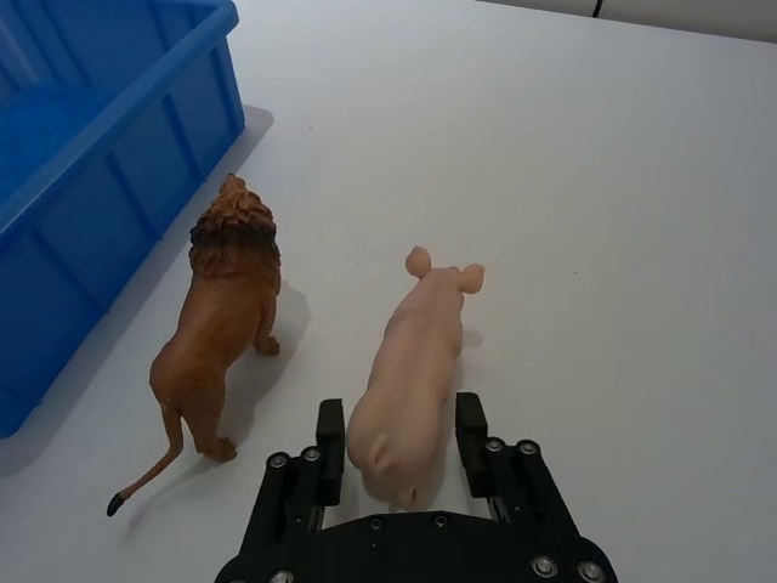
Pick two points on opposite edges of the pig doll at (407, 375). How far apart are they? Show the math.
Actual span ~ 2.9 cm
Edge pixels: (373, 363), (451, 390)
Span in the image = sqrt((451 - 373)**2 + (390 - 363)**2) = 83 px
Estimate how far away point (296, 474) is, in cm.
14.2
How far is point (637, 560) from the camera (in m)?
0.16
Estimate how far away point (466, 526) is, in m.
0.11
